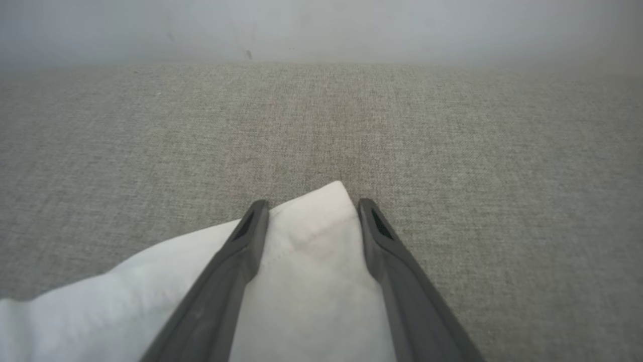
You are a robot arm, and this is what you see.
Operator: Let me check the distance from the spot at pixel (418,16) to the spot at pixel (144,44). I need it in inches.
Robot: About 10.9 inches.
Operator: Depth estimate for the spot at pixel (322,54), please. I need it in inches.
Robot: I'd say 10.0 inches.
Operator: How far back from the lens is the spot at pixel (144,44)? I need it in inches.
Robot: I'd say 10.0 inches.
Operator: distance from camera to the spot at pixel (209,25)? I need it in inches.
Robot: Approximately 9.2 inches.
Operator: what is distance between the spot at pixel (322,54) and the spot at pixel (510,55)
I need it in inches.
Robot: Close to 7.6 inches.
